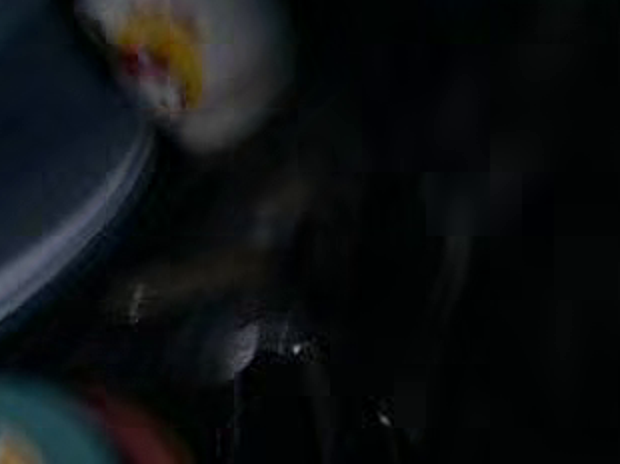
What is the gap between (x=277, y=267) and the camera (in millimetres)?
262

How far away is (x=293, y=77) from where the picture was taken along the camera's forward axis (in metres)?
0.36

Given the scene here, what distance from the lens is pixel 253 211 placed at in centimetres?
31.1

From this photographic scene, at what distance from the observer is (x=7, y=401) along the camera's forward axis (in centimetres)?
23.1

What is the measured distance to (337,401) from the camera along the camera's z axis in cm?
9.5

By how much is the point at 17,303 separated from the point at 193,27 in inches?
5.11

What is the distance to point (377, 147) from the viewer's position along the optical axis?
12.27 inches

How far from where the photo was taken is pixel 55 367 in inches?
11.09

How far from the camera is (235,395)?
0.309 ft

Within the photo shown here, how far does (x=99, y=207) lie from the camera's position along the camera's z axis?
33.5 centimetres

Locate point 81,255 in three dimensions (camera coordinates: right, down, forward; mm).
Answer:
(-93, 9, 324)

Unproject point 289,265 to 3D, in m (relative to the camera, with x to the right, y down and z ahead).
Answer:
(-0.007, 0.010, 0.259)

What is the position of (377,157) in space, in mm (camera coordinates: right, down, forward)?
(24, -28, 306)

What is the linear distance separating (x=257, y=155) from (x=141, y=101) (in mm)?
57
